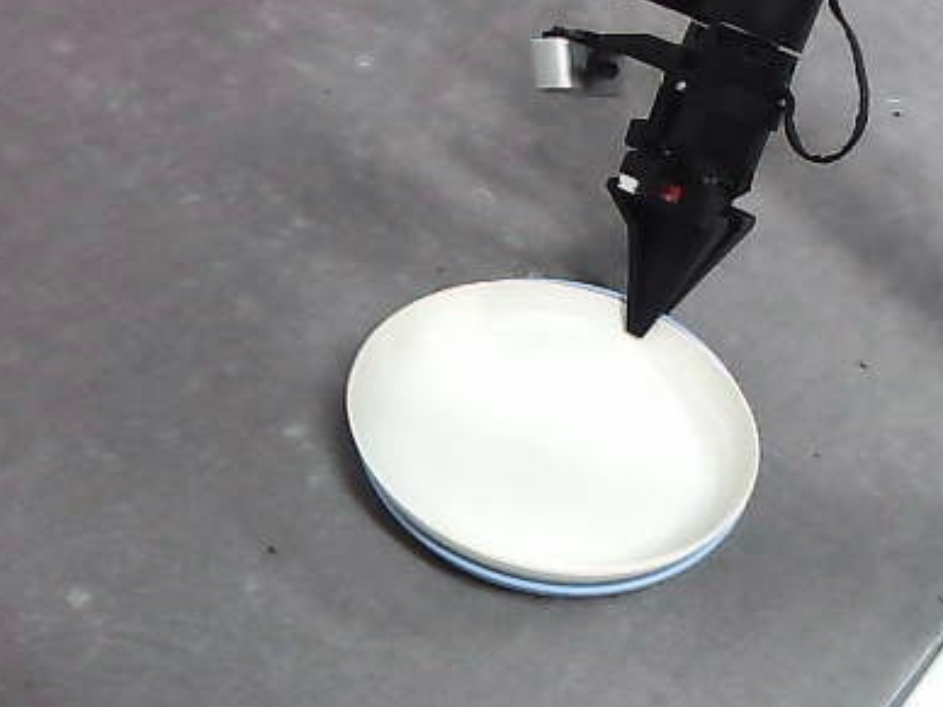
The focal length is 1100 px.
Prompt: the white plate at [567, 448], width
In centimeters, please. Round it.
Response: ~20 centimeters

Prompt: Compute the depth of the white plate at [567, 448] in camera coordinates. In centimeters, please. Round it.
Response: ~56 centimeters

